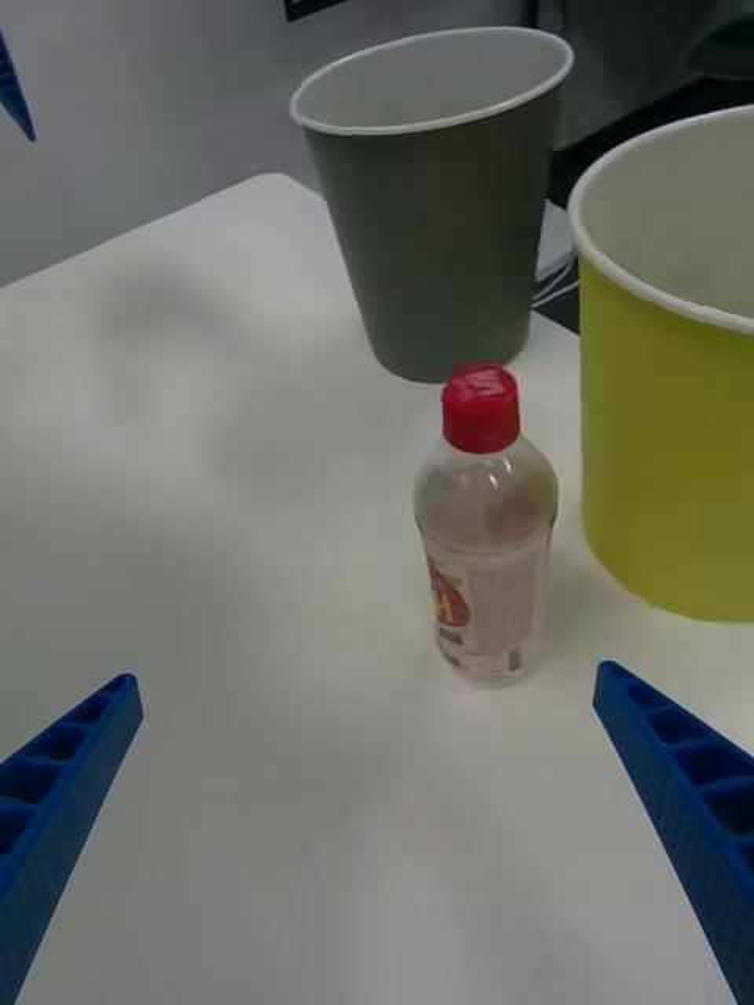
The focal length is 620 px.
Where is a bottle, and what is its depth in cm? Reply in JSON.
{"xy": [486, 514], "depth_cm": 26.6}
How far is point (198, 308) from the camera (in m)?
0.745
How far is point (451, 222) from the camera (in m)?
0.446
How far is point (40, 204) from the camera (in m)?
1.538
